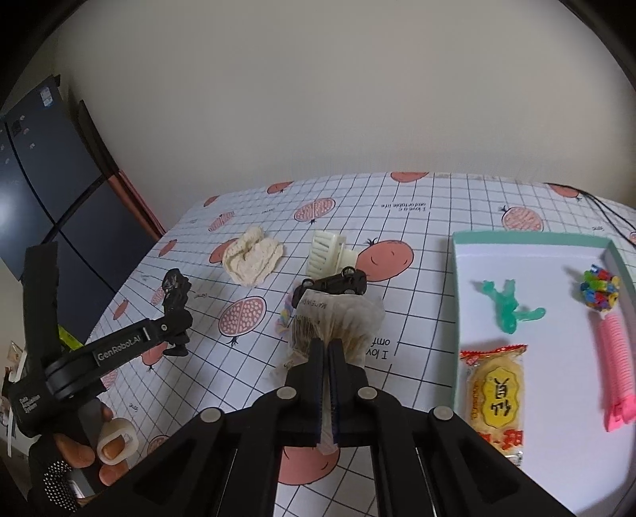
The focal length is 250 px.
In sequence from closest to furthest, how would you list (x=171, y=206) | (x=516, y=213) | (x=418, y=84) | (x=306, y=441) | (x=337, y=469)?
(x=306, y=441), (x=337, y=469), (x=516, y=213), (x=418, y=84), (x=171, y=206)

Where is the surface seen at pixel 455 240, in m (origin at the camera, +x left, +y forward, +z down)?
(-0.137, 0.223, -0.042)

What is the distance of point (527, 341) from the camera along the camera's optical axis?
0.15 m

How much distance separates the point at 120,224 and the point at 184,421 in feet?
4.93

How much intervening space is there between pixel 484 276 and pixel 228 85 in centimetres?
66.0

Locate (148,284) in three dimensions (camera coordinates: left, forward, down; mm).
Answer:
(419, 481, 8)

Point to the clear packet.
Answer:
(338, 322)

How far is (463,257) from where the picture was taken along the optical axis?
230 mm

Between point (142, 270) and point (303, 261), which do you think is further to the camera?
point (142, 270)

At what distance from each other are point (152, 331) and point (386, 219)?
0.30m

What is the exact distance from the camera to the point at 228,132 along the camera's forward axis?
550mm

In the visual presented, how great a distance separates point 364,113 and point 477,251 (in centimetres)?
32.8

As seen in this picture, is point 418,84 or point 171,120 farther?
point 171,120

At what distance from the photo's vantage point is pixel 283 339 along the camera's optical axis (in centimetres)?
25.1

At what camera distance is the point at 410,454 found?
0.160 feet

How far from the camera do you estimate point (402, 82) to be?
295mm

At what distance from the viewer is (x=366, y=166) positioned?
1.467 feet

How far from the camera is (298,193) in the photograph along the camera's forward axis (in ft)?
1.54
